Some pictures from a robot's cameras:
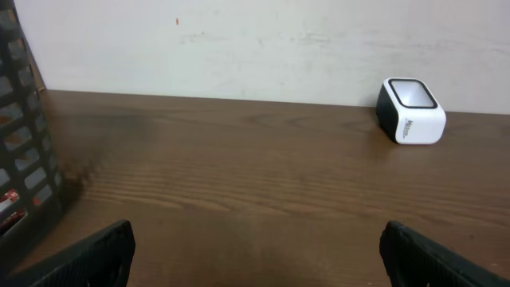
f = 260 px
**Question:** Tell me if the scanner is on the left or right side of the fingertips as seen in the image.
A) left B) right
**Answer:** B

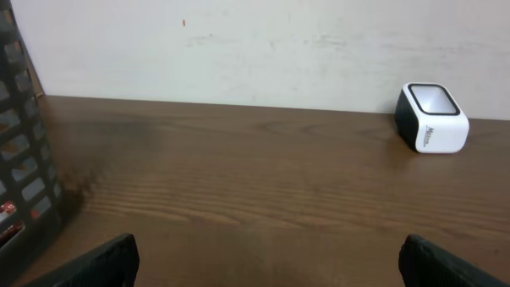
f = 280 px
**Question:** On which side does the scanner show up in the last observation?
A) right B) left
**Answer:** A

